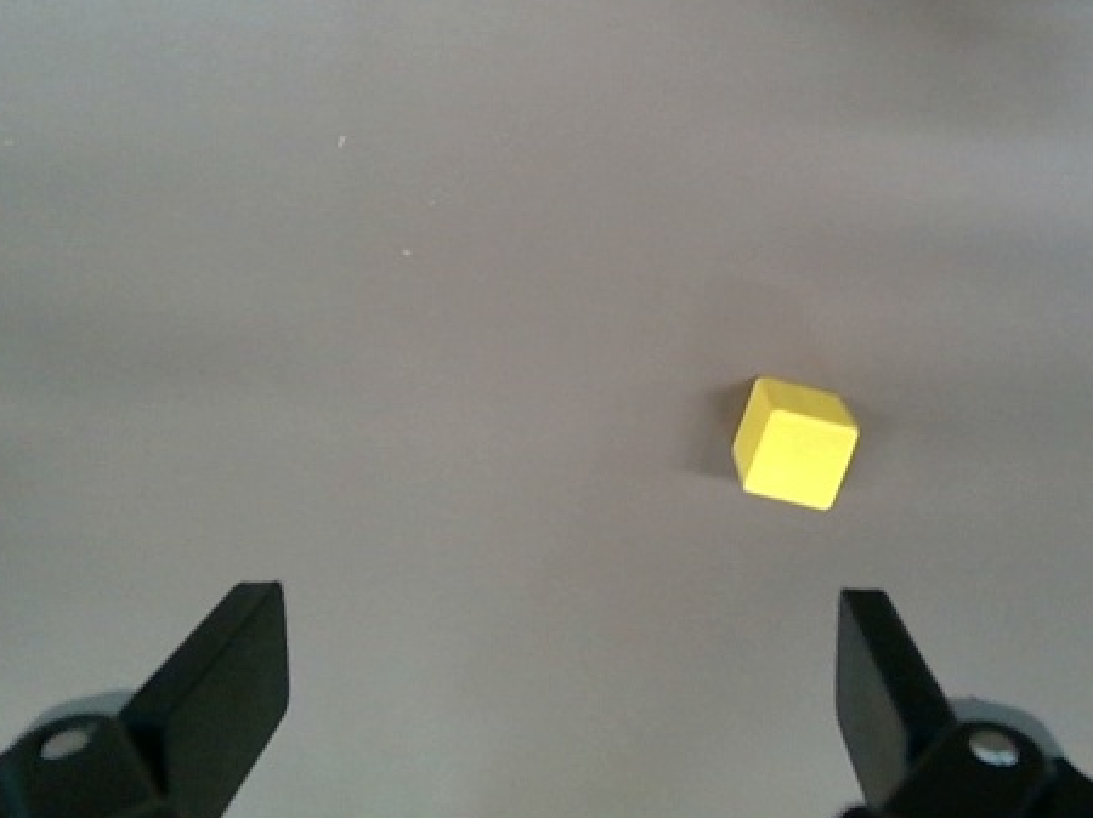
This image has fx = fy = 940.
> Jaw opening for the small bright yellow cube?
2.3 inches
> Report the depth value at the small bright yellow cube.
18.9 inches
